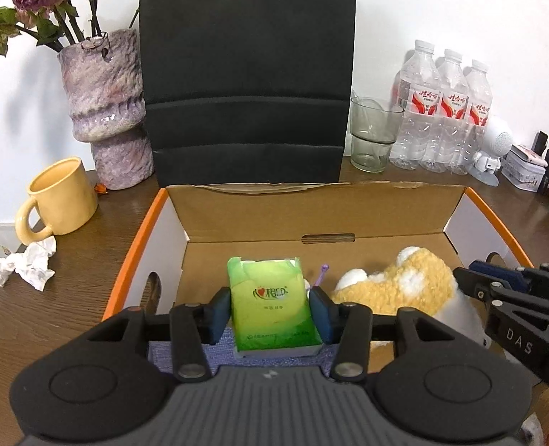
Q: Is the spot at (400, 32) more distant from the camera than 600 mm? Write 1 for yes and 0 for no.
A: 0
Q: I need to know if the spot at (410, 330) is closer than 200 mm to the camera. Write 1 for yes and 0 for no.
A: 1
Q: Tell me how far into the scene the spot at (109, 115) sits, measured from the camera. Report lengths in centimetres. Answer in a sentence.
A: Seen from the camera, the spot at (109, 115) lies at a depth of 29.1 cm.
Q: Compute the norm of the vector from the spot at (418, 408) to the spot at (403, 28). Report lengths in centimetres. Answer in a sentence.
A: The direct distance between the spot at (418, 408) and the spot at (403, 28) works out to 48.7 cm.
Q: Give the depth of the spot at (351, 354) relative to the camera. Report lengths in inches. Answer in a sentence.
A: The z-distance from the camera to the spot at (351, 354) is 2.6 in.
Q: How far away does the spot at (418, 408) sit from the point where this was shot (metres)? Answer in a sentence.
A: The distance from the camera to the spot at (418, 408) is 0.041 m.
